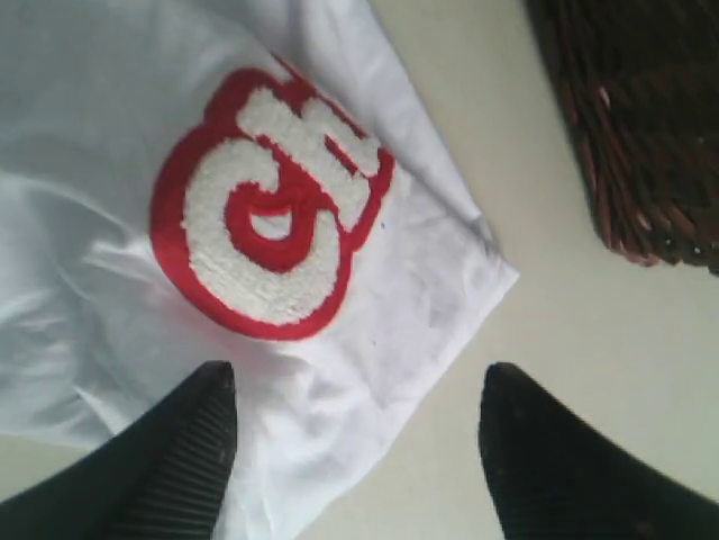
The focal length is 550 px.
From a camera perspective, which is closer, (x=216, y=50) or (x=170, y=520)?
(x=170, y=520)

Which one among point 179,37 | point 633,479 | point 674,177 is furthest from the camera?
point 674,177

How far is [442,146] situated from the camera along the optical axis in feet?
1.045

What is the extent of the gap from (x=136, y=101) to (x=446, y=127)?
173 mm

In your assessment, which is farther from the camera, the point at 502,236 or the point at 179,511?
the point at 502,236

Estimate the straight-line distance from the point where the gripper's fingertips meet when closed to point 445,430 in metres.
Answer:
0.242

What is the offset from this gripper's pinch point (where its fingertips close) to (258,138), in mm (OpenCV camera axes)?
(-41, -78, 113)

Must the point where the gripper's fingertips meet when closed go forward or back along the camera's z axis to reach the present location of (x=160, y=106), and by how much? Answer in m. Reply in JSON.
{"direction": "forward", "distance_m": 0.101}

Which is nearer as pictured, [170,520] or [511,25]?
[170,520]

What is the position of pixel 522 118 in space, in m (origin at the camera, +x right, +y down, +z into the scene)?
(0.101, -0.079, 0.341)

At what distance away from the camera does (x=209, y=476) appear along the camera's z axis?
0.101 metres

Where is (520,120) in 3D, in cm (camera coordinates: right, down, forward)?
(10.0, -7.8, 34.1)

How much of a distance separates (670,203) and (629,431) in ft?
0.583

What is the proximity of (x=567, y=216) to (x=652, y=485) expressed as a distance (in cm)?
30.9

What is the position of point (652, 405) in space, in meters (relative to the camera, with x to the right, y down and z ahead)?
(0.212, 0.113, 0.404)

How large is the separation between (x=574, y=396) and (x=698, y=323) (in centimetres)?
12.2

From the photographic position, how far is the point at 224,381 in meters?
0.107

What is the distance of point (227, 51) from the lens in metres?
0.223

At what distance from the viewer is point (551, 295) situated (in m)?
0.363

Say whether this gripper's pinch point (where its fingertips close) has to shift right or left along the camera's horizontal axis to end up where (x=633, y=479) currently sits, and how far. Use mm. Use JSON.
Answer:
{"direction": "right", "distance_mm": 37}

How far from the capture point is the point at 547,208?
14.02 inches

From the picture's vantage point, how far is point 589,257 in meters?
0.372

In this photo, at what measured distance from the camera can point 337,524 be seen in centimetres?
32.0

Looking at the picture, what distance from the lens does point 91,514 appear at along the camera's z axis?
0.064 m

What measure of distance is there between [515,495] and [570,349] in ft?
0.974

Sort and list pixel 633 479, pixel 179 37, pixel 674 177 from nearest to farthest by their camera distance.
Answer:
pixel 633 479, pixel 179 37, pixel 674 177

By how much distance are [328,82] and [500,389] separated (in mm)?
214
